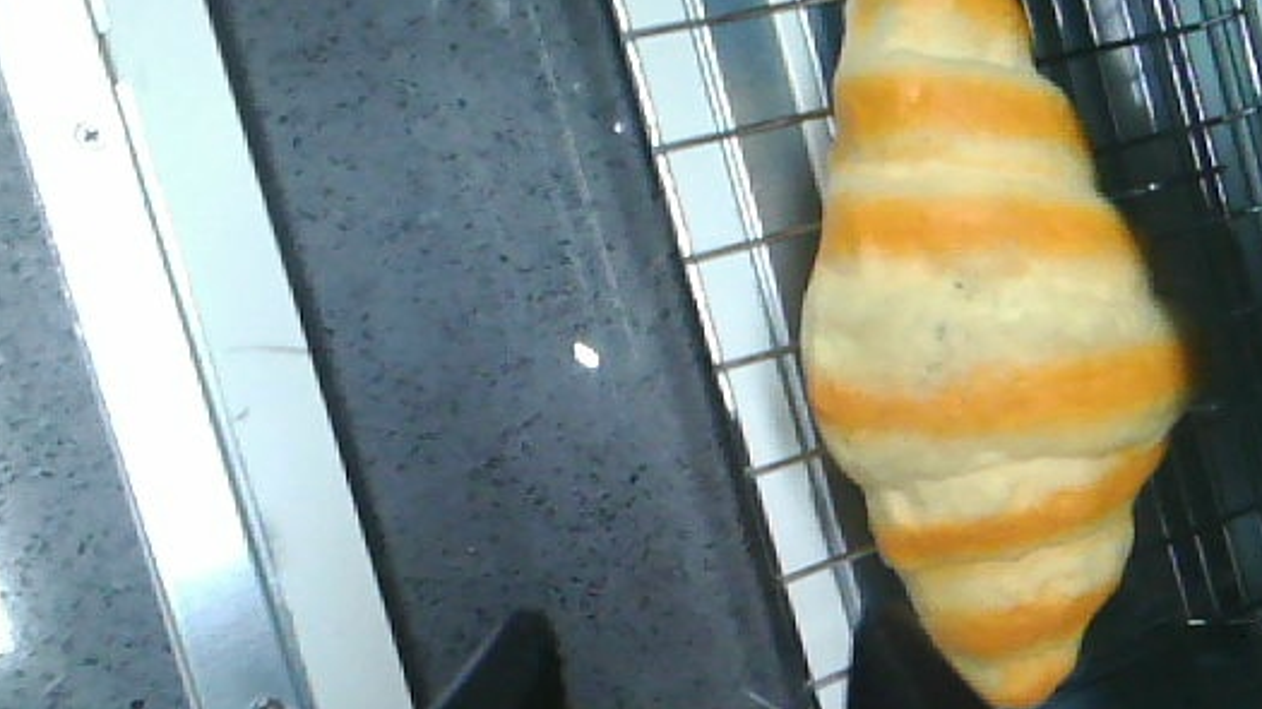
- What's the grasp width for the bread in centimeters? Leave out the unit.
= 6.5
- Give an estimate of the overall length of the bread. (in centimeters) Leave out the unit.
= 11.8
- Camera-to-bread range in centimeters? Leave out the unit.
= 20.9
